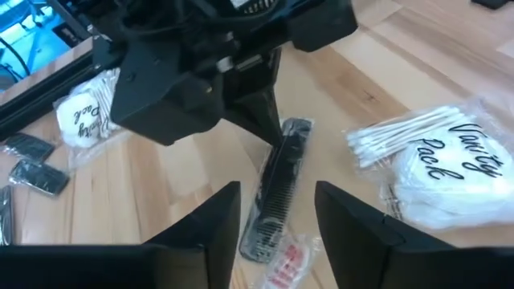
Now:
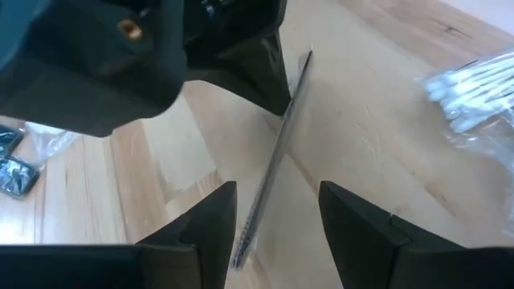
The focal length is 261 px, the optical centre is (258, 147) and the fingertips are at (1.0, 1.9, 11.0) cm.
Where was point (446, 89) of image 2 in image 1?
[357, 139]
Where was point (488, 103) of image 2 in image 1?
[378, 151]
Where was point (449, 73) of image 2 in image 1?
[360, 129]
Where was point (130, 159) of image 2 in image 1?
[145, 171]
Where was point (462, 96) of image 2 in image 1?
[364, 145]
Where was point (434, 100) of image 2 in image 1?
[350, 146]
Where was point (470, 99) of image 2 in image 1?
[368, 147]
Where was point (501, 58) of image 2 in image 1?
[393, 122]
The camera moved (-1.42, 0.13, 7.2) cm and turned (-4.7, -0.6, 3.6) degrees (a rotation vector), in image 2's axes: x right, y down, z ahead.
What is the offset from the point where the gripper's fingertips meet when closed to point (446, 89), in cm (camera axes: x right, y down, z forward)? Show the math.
Match in image 1: (357, 139)
Lens distortion: small
Corrected for the turn = (357, 139) rotated by (4.7, 0.6, -3.6) degrees = (359, 111)
Shift in x = 359 - 446 = -87 px
Pixels from centre = 359 - 258 = 101 px
Depth = (focal length · move right - pixels from centre · move ahead) / shift = (261 · (-1.42) - 101 · 7.2) / (-87) = (-370.62 - 727.2) / (-87) = -1097.82 / (-87) = 12.6 cm
Right of the camera = (x - centre x) · depth / focal length = (446 - 258) · 12.6 / 261 = 9.1 cm
Down from the camera = (y - centre y) · depth / focal length = (89 - 147) · 12.6 / 261 = -2.8 cm
Offset = (right, down, depth) - fingertips = (9.1, -2.8, 12.6) - (1.0, 1.9, 11.0) = (8.1, -4.7, 1.6) cm
Between the fingers? no
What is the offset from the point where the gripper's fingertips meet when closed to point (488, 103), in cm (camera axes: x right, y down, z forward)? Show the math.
Match in image 1: (378, 151)
Lens distortion: small
Corrected for the turn = (378, 151) rotated by (4.7, 0.6, -3.6) degrees = (381, 122)
Shift in x = 381 - 488 = -107 px
Pixels from centre = 381 - 258 = 123 px
Depth = (focal length · move right - pixels from centre · move ahead) / shift = (261 · (-1.42) - 123 · 7.2) / (-107) = (-370.62 - 885.6) / (-107) = -1256.22 / (-107) = 11.7 cm
Right of the camera ≈ 10.5 cm
Down from the camera ≈ -2.0 cm
Offset = (right, down, depth) - fingertips = (10.5, -2.0, 11.7) - (1.0, 1.9, 11.0) = (9.5, -3.9, 0.7) cm
Between the fingers? no
